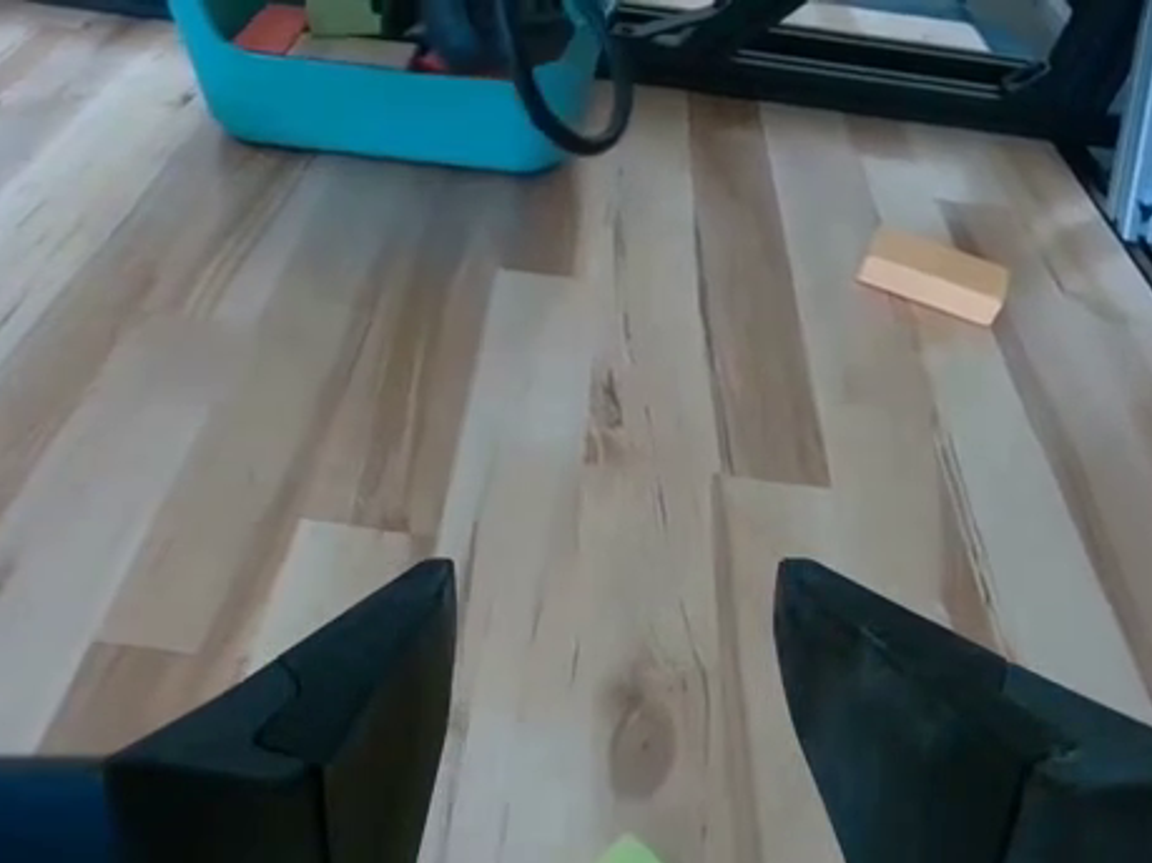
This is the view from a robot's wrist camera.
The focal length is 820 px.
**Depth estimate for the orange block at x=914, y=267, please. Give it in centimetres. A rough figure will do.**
36 cm, roughly.

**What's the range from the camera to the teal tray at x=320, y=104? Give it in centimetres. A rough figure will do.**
Roughly 37 cm.

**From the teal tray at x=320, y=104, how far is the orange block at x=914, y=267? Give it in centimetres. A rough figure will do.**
Straight line: 28 cm.

